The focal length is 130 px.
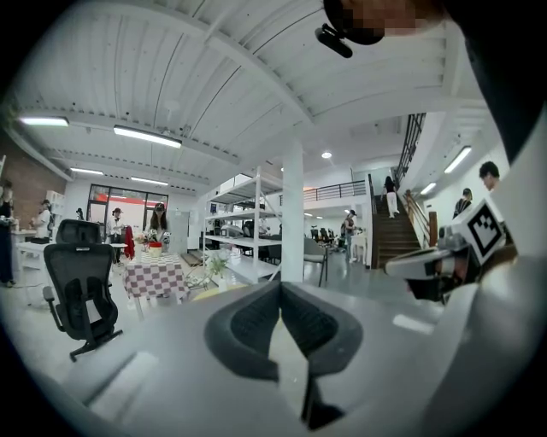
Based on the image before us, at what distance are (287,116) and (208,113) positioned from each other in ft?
3.92

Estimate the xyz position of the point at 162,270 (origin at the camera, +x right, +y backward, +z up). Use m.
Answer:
(-1.220, -1.075, -0.561)

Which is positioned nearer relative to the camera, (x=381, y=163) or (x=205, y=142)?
(x=205, y=142)

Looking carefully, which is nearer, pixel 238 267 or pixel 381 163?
pixel 238 267

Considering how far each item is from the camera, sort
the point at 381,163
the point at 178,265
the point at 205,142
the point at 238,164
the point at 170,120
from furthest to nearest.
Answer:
the point at 381,163 > the point at 238,164 > the point at 205,142 > the point at 170,120 > the point at 178,265

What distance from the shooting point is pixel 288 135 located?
191.4 centimetres

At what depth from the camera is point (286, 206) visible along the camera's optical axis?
70.48 inches

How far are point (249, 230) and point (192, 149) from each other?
2137 millimetres

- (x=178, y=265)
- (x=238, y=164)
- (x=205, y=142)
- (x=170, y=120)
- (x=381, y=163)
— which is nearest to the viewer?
(x=178, y=265)

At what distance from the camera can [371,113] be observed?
112.1cm

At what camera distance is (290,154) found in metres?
1.86

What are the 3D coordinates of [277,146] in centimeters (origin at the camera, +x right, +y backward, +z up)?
(2.6, -207.1, 125.6)

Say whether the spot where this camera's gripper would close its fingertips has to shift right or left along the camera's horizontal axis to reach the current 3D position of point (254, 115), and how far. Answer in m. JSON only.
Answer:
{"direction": "left", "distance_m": 0.334}

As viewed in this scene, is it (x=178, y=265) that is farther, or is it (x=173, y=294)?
(x=173, y=294)

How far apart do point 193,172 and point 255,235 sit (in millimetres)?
3447

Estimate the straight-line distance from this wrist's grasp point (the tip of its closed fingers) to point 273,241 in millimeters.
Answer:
1697

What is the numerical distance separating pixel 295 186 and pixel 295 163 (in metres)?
0.36

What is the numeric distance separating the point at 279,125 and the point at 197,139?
1584mm

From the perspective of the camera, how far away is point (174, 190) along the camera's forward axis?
13.869ft

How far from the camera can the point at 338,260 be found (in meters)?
3.50

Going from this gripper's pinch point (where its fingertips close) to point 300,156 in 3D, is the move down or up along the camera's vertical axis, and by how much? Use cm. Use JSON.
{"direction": "up", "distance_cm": 101.4}

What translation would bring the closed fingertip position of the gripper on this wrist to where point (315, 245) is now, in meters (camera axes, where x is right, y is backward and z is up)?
(0.591, -1.755, -0.353)

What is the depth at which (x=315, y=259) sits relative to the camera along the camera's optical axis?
6.204 feet

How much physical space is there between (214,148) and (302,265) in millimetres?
2790

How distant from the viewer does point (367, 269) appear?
8.309ft

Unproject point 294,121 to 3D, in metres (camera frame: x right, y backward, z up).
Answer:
(0.295, -1.756, 1.541)

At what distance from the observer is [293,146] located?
6.002 feet
